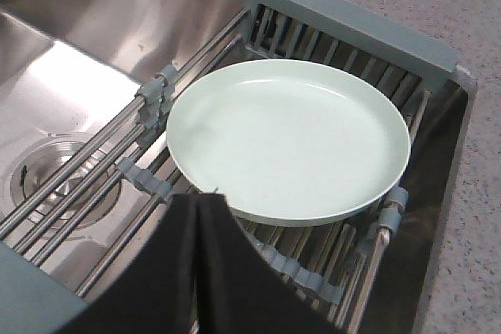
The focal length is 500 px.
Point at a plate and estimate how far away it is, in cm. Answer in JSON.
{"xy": [289, 137], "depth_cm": 37.7}
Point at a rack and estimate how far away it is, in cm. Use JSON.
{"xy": [0, 287], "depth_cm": 20.4}
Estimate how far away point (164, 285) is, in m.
0.077
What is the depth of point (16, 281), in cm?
20.7
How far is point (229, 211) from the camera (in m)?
0.106
